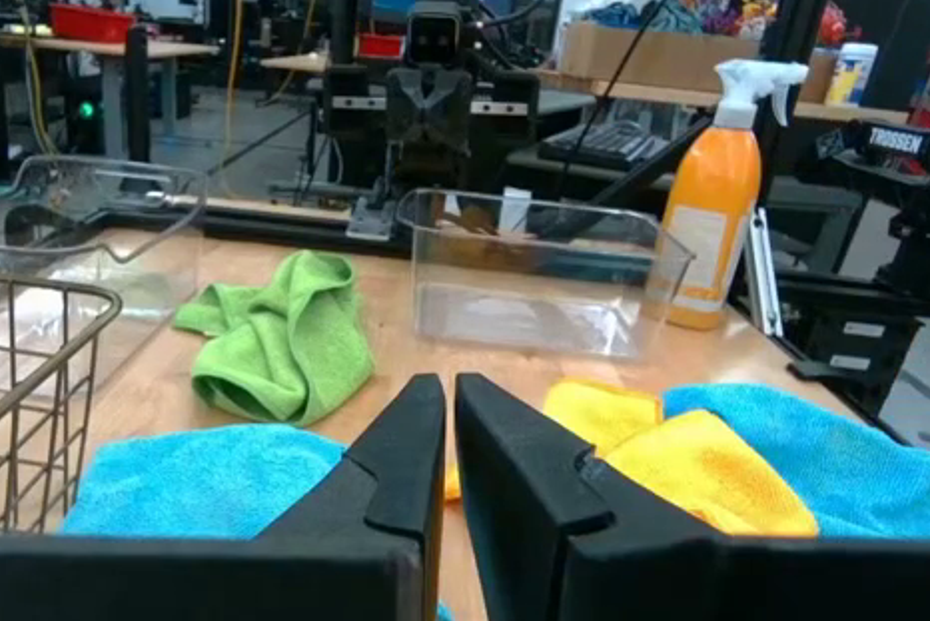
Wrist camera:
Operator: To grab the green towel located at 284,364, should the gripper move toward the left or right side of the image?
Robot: left
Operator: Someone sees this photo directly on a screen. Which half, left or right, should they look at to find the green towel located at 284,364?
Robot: left
